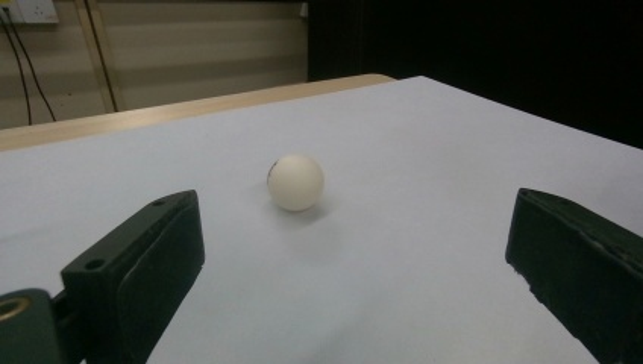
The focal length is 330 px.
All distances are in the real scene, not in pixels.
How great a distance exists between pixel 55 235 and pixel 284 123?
22.3 cm

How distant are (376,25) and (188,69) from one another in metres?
0.810

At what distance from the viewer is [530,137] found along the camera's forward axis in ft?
1.274

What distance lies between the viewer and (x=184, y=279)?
0.076 metres

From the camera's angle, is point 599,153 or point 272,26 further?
point 272,26

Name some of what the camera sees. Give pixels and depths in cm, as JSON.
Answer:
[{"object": "ball", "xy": [294, 182], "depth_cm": 21.7}]

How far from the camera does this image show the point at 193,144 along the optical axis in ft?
0.998

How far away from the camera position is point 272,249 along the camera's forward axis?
20.5 cm

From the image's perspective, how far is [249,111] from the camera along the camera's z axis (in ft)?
1.240

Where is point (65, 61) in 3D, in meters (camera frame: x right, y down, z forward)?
(-0.902, -0.426, 1.151)

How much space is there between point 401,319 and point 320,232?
0.248 feet

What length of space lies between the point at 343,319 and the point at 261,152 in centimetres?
17.9

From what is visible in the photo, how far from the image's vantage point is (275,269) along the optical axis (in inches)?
7.59

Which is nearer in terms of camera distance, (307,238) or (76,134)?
(307,238)

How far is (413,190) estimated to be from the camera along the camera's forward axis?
10.77 inches

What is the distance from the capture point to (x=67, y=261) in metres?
0.184

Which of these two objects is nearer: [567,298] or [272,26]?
[567,298]

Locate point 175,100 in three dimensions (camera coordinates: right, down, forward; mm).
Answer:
(-645, -359, 1444)
